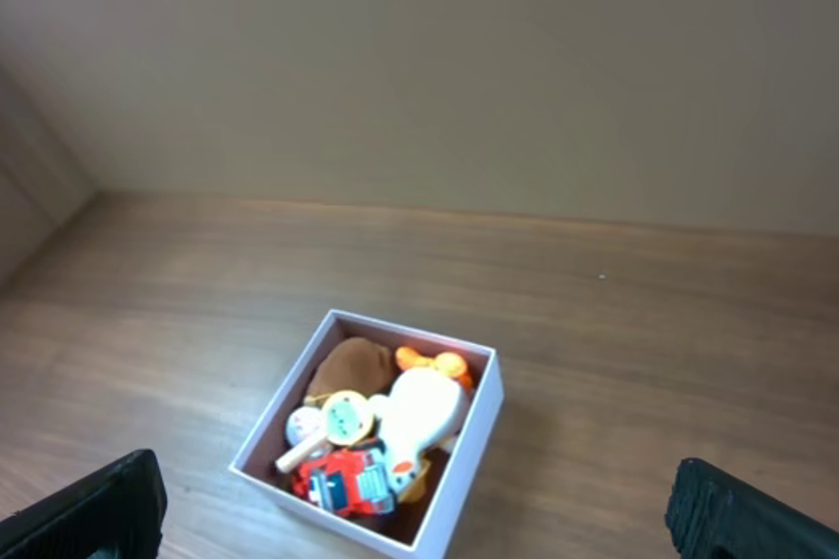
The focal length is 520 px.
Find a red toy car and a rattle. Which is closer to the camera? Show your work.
Red toy car: pixel (343, 479), depth ≈ 44.6 cm
Rattle: pixel (346, 424), depth ≈ 49.1 cm
Comparison: 44.6 < 49.1
Closer to the camera: red toy car
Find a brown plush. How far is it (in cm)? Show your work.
Pixel: (357, 368)
Edge pixels: (316, 373), (392, 361)
Size in the image = √((392 − 316)² + (373 − 361)²) = 77 px
Real size ≈ 8.0 cm
Distance = focal length × real size ÷ size in the image = 520 × 8.0 ÷ 77 = 54.0 cm
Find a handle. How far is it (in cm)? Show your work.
Pixel: (296, 455)
Edge pixels: (278, 470), (326, 432)
Size in the image = √((326 − 278)² + (470 − 432)²) = 61 px
Real size ≈ 5.6 cm
Distance = focal length × real size ÷ size in the image = 520 × 5.6 ÷ 61 = 47.7 cm
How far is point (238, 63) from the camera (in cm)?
69.7
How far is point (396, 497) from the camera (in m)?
0.477
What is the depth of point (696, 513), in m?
0.087
